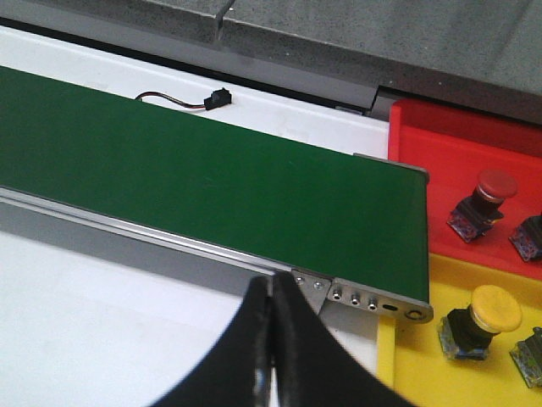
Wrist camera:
which direction should the robot hand go, and how much, to face the yellow button seen at column 495, row 309 straight on
Report lengths in millimetres.
Answer: right 167 and down 123
State the distance between the gripper fingertips and the red button seen at column 497, row 184. Report lengths in millimetres. Number only.
Answer: 369
The yellow button seen at column 495, row 309: how far in front of the fingers, along the direction the hand points in millimetres? Number only.
Answer: 170
